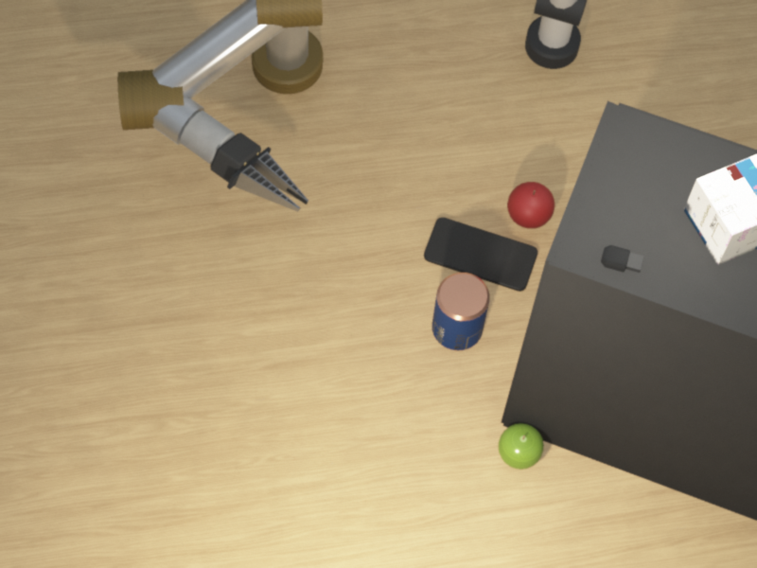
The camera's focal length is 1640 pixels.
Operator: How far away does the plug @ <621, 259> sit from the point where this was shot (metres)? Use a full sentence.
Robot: The plug @ <621, 259> appears at a camera distance of 1.85 m.
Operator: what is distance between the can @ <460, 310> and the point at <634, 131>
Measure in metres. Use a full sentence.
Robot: In the real scene, the can @ <460, 310> and the point at <634, 131> are separated by 0.43 m, point to point.
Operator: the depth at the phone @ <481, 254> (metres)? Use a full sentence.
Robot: The camera's distance to the phone @ <481, 254> comes out to 2.42 m.
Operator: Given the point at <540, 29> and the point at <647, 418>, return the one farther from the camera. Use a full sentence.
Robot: In terms of distance to the camera, between the point at <540, 29> and the point at <647, 418> the larger belongs to the point at <540, 29>.
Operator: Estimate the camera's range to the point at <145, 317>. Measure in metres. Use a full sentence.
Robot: In this image, the depth of the point at <145, 317> is roughly 2.36 m.
